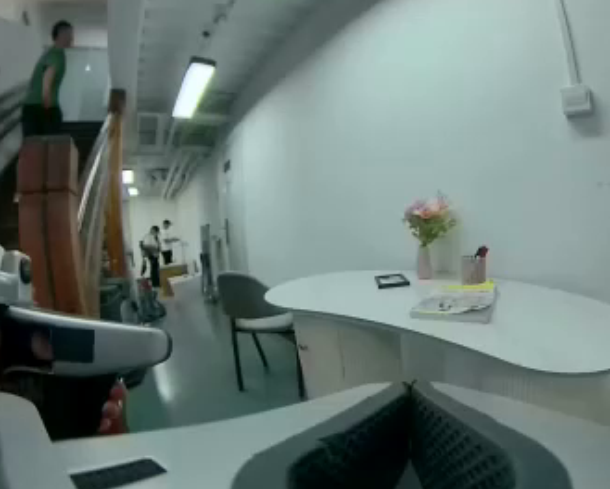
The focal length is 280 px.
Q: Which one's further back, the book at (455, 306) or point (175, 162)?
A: point (175, 162)
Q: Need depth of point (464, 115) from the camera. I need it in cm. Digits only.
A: 89.9
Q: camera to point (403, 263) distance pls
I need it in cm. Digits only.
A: 124.6
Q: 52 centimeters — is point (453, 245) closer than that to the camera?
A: No.
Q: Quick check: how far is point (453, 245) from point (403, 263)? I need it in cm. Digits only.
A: 29.2
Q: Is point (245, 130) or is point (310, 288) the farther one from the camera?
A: point (245, 130)
